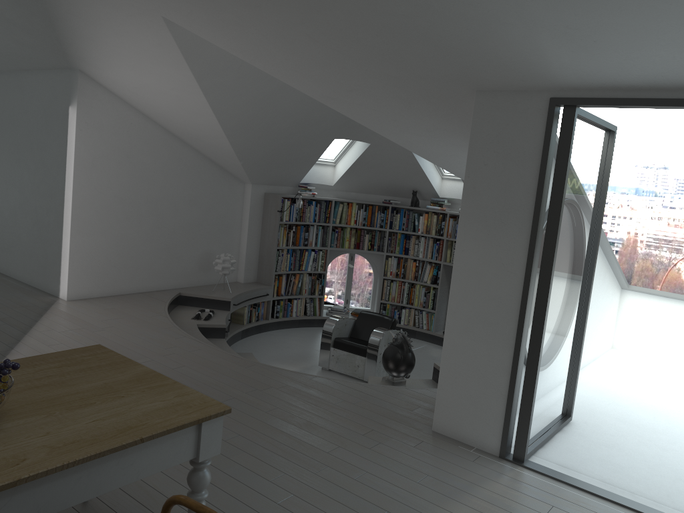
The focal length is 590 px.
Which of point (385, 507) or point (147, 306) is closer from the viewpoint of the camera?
point (385, 507)

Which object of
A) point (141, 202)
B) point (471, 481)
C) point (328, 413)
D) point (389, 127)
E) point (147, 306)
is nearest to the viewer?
point (471, 481)

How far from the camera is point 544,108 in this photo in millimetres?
3779

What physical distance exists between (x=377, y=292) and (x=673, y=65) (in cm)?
709

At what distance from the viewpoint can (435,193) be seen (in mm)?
9196

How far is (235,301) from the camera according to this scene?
7.98 m

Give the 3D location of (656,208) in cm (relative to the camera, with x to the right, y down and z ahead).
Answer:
(1009, -96, 1898)

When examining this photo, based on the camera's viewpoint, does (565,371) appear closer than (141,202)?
No

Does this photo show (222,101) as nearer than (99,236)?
Yes

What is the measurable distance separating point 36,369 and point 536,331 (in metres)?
2.91

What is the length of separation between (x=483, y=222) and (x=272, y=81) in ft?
10.2

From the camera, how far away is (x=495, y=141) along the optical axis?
3.98 m

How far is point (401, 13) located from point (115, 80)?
406cm

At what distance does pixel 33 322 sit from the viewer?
589 centimetres

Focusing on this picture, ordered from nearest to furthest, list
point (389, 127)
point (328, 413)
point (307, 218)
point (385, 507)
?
point (385, 507)
point (328, 413)
point (389, 127)
point (307, 218)

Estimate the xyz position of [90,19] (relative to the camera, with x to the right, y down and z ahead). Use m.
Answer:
(-2.20, -1.92, 5.17)

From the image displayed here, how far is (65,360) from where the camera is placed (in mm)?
2776

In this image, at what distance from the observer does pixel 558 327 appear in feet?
73.3

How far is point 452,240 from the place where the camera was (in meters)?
8.92

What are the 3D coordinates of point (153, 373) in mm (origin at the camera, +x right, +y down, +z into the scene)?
(-866, 622, 2727)

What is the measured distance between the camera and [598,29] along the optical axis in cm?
308

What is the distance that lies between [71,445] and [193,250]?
246 inches

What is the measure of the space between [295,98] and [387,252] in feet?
11.6
